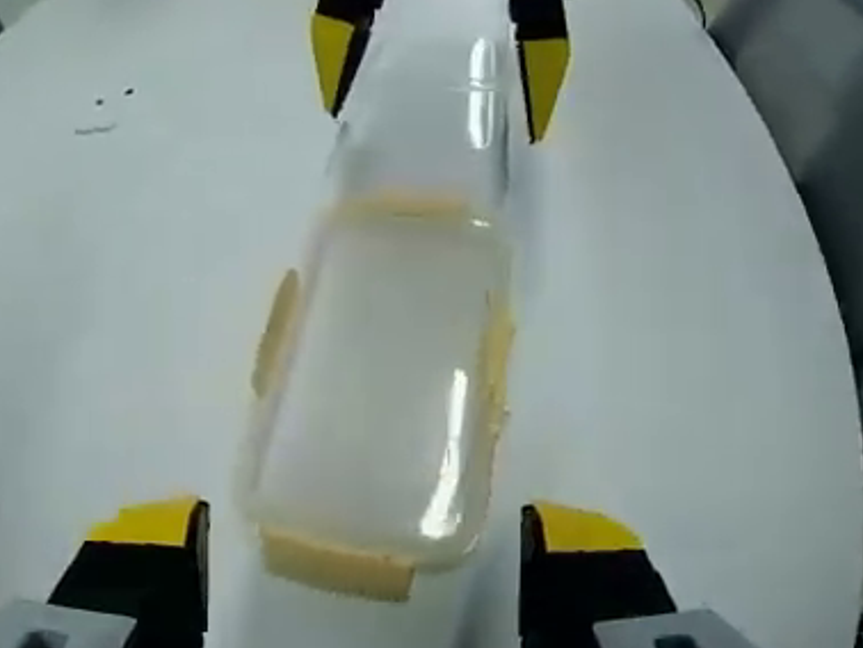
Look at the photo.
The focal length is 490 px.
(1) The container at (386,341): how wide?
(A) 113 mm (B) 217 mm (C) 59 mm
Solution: (A)
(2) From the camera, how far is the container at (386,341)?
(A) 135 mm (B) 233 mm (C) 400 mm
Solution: (B)
